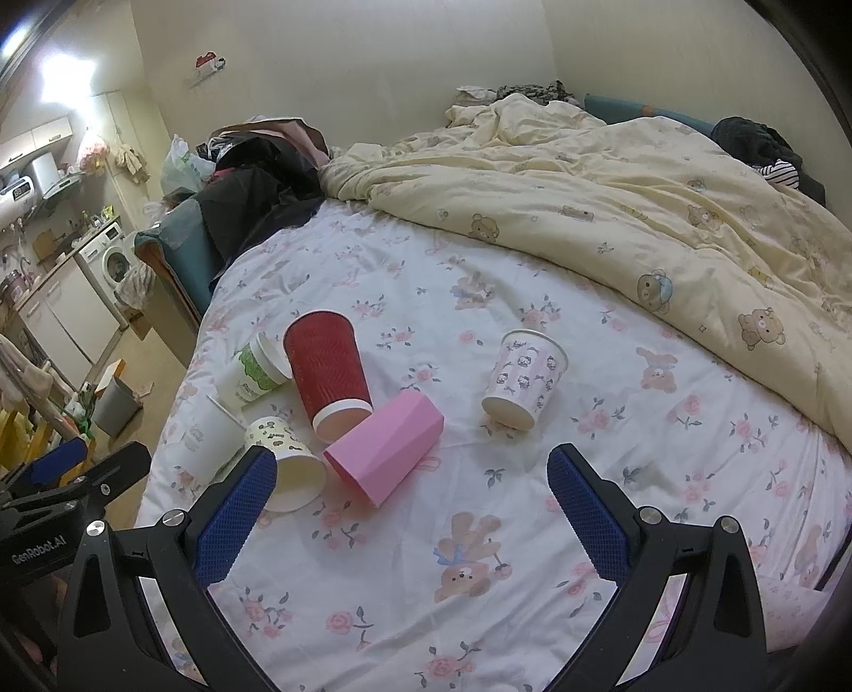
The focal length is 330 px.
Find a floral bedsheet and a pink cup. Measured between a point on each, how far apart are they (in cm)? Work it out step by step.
Floral bedsheet: at (468, 582), depth ≈ 19.4 cm
Pink cup: at (383, 447), depth ≈ 24.5 cm
Difference in the image plane ≈ 11.4 cm
Depth difference = 24.5 - 19.4 = 5.1 cm
Distance = sqrt(difference in the image plane^2 + depth difference^2) = sqrt(11.4^2 + 5.1^2) = 12.5 cm
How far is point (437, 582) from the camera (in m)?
0.20
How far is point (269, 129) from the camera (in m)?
1.00
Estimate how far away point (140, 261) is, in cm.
69.5
